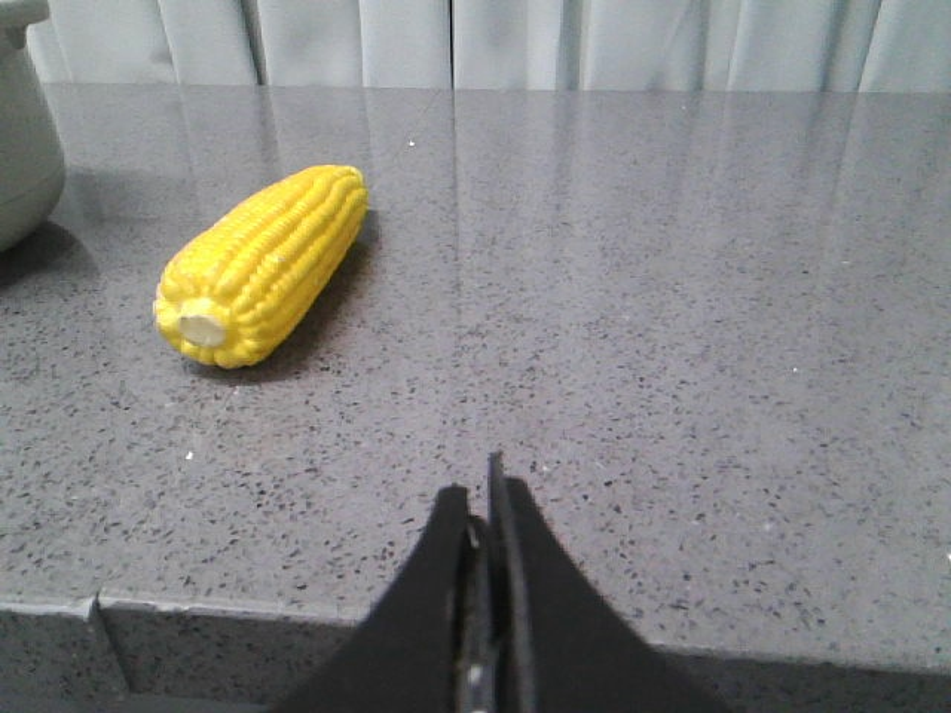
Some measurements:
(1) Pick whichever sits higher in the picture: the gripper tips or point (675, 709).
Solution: The gripper tips
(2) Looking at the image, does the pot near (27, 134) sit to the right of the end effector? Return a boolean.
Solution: False
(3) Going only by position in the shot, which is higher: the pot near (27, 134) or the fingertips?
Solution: The pot near (27, 134)
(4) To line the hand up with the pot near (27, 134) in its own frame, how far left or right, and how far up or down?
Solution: Left by 21.9 cm / up by 3.9 cm
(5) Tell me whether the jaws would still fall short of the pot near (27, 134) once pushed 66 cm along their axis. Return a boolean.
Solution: False
